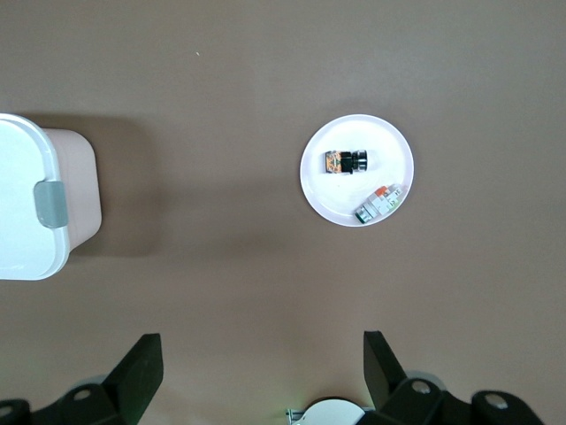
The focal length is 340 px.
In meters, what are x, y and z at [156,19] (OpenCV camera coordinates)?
(-0.207, -0.310, 0.543)

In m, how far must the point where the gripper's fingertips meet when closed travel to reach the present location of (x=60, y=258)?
0.452

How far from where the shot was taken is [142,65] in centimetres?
56.2

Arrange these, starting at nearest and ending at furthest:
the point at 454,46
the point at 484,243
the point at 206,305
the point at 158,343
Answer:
the point at 158,343 → the point at 454,46 → the point at 484,243 → the point at 206,305

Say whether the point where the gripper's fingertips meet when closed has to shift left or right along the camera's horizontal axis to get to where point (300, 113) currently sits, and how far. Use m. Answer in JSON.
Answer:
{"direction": "right", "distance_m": 0.036}

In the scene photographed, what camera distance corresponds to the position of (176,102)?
1.878 ft

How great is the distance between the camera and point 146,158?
1.965 ft

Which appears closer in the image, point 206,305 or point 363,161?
point 363,161

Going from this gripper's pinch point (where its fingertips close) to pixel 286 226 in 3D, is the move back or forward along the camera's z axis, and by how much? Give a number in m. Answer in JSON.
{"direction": "forward", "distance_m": 0.447}

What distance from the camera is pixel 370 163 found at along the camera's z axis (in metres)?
0.570

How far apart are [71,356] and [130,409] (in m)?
0.752

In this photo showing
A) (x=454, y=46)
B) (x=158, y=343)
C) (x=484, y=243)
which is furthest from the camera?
(x=484, y=243)

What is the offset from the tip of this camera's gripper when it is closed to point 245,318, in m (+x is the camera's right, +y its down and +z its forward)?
(-0.066, 0.142, 0.498)

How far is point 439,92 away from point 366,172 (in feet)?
0.549

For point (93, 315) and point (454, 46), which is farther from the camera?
point (93, 315)

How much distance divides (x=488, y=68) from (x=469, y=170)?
0.520 feet

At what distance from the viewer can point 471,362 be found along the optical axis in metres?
0.652

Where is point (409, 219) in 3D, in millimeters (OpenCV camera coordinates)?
(216, 9, 593)

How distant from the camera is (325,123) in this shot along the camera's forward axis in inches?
22.24

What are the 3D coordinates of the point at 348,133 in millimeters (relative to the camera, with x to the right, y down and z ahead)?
(104, -132, 560)

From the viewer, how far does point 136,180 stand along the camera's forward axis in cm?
61.0

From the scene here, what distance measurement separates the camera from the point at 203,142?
586 mm

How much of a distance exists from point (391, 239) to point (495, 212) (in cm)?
18.0

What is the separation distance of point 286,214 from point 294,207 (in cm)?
2.0

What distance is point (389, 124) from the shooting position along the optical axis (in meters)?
0.543

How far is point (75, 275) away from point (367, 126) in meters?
0.615

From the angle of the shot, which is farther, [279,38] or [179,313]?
[179,313]
